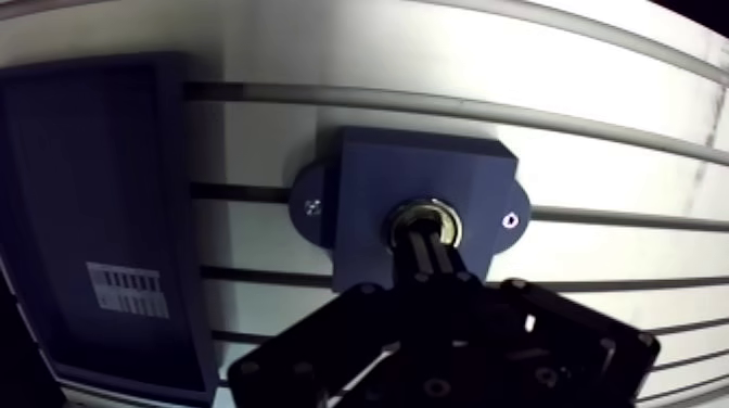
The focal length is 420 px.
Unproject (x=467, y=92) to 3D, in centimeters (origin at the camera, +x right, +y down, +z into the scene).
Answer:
(5.3, -5.1, 17.6)

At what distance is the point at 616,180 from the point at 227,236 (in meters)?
0.214

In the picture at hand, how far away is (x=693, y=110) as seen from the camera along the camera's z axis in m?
0.175

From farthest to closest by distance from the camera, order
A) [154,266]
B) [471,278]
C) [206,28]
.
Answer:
[154,266]
[206,28]
[471,278]

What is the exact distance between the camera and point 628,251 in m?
0.220

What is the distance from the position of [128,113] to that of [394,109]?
124 millimetres

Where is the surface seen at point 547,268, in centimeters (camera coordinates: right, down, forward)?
(11.6, 3.5, 22.3)

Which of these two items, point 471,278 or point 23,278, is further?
point 23,278

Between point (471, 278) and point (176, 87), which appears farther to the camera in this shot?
point (176, 87)

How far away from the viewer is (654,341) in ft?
0.307

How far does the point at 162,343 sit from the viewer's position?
239mm

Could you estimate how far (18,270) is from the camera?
19.2 cm

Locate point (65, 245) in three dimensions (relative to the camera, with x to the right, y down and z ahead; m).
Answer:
(-0.167, 0.022, 0.204)

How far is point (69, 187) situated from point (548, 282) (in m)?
0.281

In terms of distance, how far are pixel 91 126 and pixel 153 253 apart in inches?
2.96

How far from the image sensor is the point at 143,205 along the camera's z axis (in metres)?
0.193

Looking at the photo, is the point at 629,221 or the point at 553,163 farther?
the point at 629,221

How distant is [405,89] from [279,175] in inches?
2.76

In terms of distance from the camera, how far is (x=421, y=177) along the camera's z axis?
0.554 feet

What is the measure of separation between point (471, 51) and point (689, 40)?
13.6cm

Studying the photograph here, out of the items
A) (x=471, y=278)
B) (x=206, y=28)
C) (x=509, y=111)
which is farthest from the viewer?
(x=509, y=111)

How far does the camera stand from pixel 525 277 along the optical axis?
0.225m

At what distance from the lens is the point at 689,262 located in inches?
8.91
